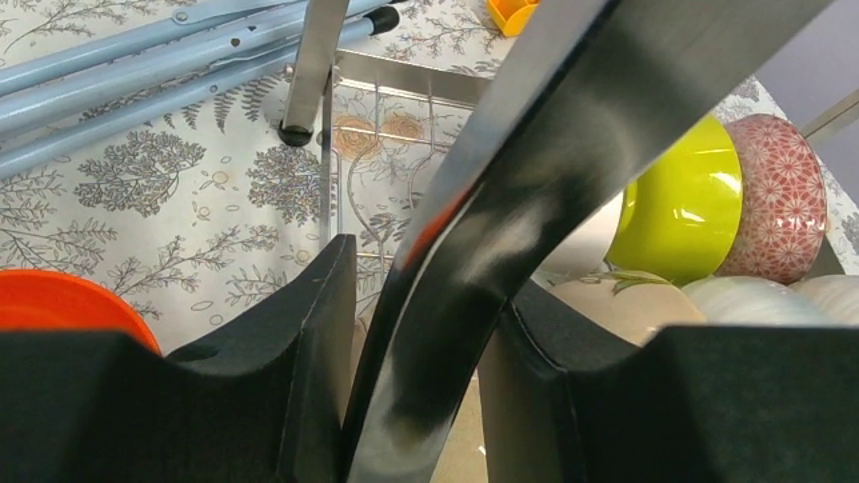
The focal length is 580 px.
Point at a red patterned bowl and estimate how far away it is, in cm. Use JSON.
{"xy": [783, 222], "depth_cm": 31.5}
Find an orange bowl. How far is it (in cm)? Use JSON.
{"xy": [14, 299], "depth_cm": 21.9}
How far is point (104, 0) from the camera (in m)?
0.40
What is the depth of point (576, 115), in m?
0.06
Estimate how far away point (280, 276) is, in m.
0.34
